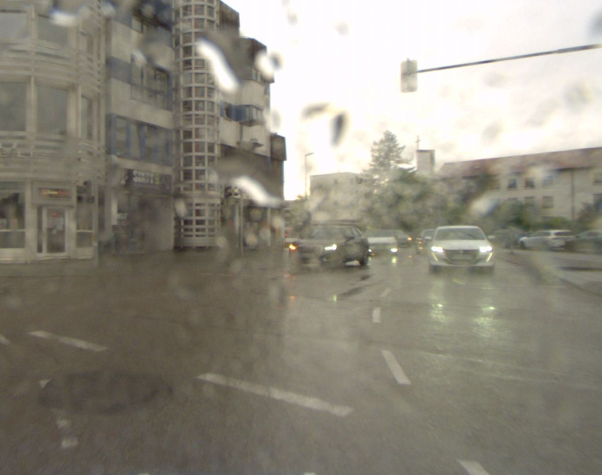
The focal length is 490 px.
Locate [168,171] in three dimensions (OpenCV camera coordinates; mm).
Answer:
(-7353, -3639, 26170)

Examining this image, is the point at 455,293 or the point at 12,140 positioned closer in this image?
the point at 455,293

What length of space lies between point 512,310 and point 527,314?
219 mm

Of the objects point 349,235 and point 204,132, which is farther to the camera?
point 204,132

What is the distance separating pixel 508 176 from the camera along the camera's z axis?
7920 cm

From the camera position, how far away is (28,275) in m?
14.0

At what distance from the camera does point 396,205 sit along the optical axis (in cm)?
7743

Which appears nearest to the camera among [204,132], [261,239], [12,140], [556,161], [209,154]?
[12,140]

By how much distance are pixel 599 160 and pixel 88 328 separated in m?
77.3

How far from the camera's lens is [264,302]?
9926 mm

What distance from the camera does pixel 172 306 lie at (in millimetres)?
9091

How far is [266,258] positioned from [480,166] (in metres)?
65.9

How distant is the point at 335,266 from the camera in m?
18.1

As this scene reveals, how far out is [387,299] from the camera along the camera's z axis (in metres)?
10.9

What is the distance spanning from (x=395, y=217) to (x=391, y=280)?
67.1m

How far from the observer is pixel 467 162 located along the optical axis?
84.0 meters

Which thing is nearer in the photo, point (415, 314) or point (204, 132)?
point (415, 314)

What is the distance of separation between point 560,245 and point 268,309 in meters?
36.4

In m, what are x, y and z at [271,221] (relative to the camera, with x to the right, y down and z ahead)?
(-2.70, -1.27, 39.19)

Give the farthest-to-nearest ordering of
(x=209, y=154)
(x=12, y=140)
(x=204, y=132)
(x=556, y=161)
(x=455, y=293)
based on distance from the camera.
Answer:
1. (x=556, y=161)
2. (x=204, y=132)
3. (x=209, y=154)
4. (x=12, y=140)
5. (x=455, y=293)

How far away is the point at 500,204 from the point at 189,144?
130 ft

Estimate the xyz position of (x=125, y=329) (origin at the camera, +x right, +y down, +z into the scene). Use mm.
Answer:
(-2758, 1459, 7332)

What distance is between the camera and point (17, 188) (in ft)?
55.5
